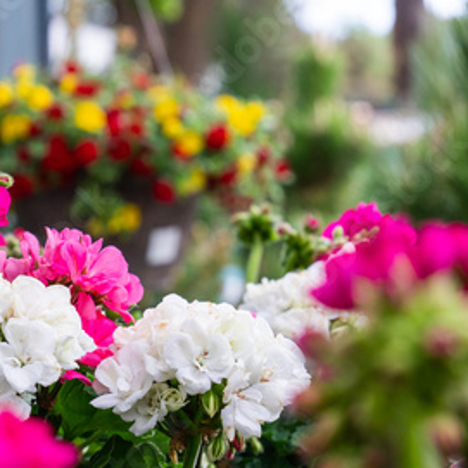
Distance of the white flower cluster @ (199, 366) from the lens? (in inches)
~28.7 in.
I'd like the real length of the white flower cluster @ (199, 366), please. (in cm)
~10.7 cm.
